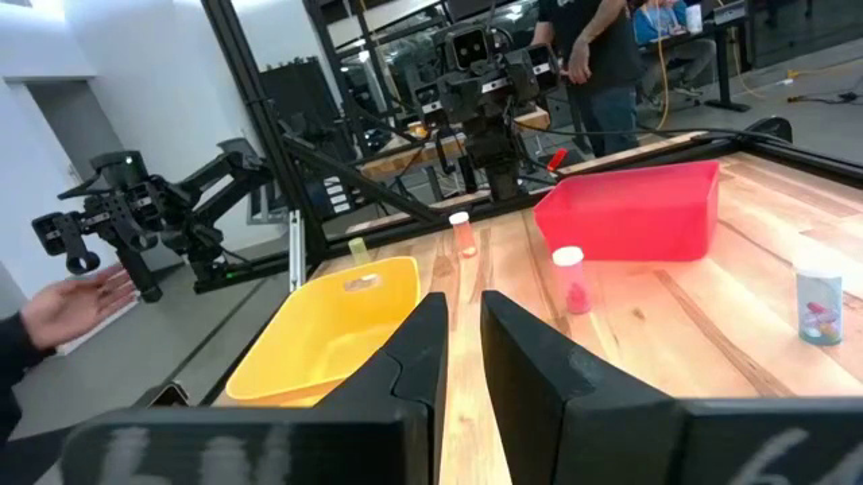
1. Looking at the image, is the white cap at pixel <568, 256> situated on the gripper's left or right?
Easy: right.
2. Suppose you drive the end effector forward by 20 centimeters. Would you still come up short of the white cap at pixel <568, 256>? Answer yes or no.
Yes.
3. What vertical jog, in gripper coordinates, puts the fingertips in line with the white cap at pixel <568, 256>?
Go 11.0 centimeters down.
